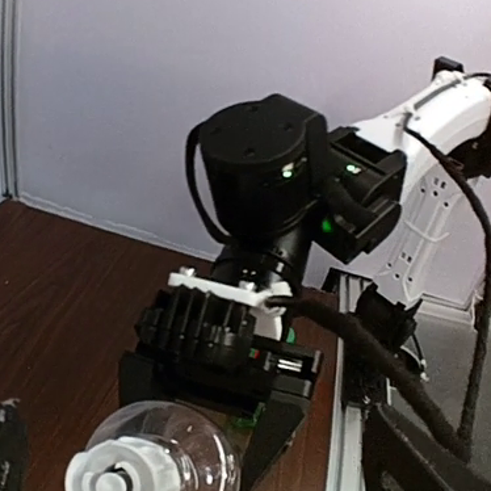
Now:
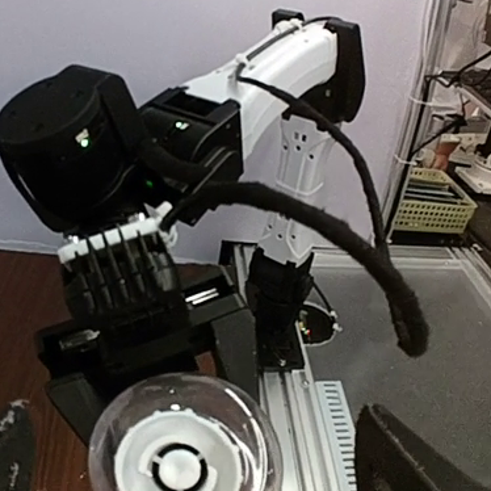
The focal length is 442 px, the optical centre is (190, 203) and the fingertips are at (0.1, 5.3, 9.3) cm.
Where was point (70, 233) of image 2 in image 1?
[228, 248]
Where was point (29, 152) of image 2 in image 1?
[233, 171]
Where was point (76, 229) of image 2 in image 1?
[237, 246]
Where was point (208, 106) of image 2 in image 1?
[377, 153]
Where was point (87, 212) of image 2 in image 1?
[256, 236]
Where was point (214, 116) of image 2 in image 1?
[384, 165]
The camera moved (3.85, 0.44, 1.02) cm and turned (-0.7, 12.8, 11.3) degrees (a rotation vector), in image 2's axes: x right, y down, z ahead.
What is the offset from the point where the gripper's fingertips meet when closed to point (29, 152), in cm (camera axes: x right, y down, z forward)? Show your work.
In image 1: (233, 171)
Lens distortion: too large to triangulate
Depth by eye ≈ 19.5 cm
Right of the camera ≈ -7.4 cm
Down from the camera ≈ -2.4 cm
From the fingertips = (right, down, depth) − fingertips = (-7.4, -2.4, 19.5) − (0.1, 5.3, 9.3) = (-7.5, -7.7, 10.2) cm
Between the fingers? no
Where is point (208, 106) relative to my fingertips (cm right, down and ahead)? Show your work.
In image 1: (377, 153)
Lens distortion: too large to triangulate
Depth by eye ≈ 30.8 cm
Right of the camera = (x − centre x) × depth / focal length = (208 − 190) × 30.8 / 442 = 1.3 cm
Down from the camera = (y − centre y) × depth / focal length = (106 − 203) × 30.8 / 442 = -6.8 cm
From the fingertips = (right, down, depth) − fingertips = (1.3, -6.8, 30.8) − (0.1, 5.3, 9.3) = (1.2, -12.1, 21.5) cm
Between the fingers? no
